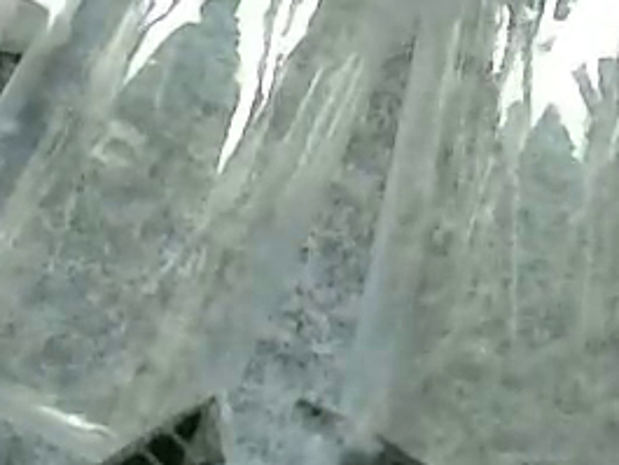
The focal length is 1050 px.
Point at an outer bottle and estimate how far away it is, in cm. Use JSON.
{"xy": [152, 160], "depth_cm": 15.5}
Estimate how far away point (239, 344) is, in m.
0.151
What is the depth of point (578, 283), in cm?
15.4
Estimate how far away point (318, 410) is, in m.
0.149
